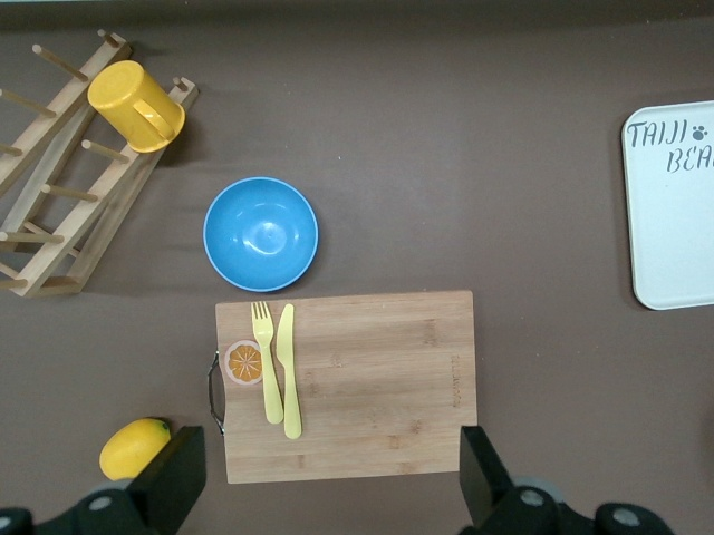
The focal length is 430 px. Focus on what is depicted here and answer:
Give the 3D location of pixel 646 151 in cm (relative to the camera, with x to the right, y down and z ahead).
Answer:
(37.8, -16.1, 56.6)

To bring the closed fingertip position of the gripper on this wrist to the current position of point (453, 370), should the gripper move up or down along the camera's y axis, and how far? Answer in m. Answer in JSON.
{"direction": "down", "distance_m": 0.065}

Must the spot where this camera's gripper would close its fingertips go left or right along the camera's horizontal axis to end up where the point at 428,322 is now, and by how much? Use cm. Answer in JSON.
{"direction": "right", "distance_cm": 9.9}

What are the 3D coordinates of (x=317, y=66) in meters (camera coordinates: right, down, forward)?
(-0.056, -0.267, 0.556)

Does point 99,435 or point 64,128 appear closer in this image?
point 64,128

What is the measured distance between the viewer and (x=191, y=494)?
0.139 m

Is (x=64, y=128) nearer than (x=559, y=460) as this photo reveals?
Yes

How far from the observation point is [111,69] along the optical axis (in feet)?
1.500

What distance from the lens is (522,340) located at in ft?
1.886

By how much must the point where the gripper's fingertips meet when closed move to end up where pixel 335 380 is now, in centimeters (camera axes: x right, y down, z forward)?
(-2.2, 7.7, 39.3)

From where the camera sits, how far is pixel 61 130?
53.2cm

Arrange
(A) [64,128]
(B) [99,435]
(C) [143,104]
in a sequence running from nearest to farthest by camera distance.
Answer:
(C) [143,104] < (A) [64,128] < (B) [99,435]

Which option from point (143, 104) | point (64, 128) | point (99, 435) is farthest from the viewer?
point (99, 435)

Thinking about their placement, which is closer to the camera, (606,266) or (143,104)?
(143,104)

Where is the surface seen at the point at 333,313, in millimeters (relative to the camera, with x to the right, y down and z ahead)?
(-35, 53, 558)

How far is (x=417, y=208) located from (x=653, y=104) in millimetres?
342

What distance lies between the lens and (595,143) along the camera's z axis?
0.567m

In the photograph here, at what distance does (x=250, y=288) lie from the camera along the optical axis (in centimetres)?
51.8

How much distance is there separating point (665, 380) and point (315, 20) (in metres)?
0.668

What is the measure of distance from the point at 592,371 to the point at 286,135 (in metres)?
0.515

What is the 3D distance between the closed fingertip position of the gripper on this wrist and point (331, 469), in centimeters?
44.3

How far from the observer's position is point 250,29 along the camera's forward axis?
0.553 m

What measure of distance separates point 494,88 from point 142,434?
2.049 ft

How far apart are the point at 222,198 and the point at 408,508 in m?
0.475

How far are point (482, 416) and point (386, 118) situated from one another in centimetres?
41.4

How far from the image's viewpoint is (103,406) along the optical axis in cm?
56.9

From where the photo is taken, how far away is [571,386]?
579mm
